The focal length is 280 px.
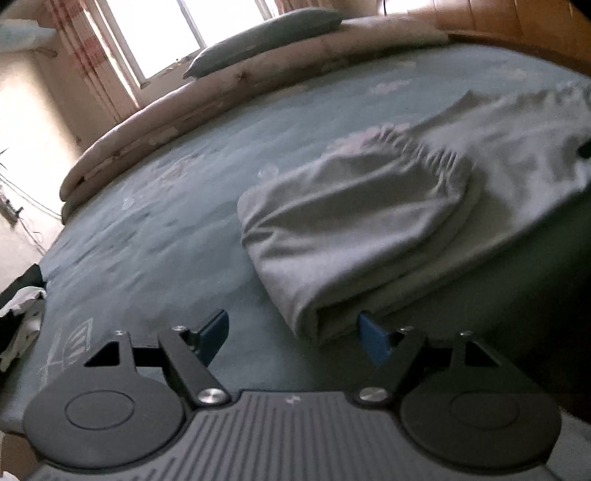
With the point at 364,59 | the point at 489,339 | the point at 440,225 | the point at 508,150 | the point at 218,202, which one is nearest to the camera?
the point at 489,339

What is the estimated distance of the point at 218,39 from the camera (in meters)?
1.969

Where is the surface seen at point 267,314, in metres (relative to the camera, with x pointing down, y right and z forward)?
(0.050, -0.019, 0.201)

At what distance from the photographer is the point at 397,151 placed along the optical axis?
236 mm

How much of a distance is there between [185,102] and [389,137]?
2.967ft

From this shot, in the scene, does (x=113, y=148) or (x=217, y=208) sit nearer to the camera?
(x=217, y=208)

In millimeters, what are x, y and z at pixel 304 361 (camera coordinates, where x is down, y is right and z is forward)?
(72, 7, 163)

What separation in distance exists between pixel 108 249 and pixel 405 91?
2.116 ft

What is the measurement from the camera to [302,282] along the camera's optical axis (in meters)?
0.175

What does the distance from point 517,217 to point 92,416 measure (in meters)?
0.266

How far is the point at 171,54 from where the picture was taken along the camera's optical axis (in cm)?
194.4

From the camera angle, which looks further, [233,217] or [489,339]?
[233,217]

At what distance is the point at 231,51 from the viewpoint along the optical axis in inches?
32.80

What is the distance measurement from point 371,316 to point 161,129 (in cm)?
108.4

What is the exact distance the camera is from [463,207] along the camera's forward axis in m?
0.177

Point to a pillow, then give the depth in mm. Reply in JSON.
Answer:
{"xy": [266, 33], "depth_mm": 809}

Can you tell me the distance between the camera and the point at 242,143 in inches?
20.55

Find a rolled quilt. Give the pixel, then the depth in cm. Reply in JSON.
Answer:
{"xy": [221, 92], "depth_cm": 85.9}

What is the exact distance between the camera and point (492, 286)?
145 millimetres
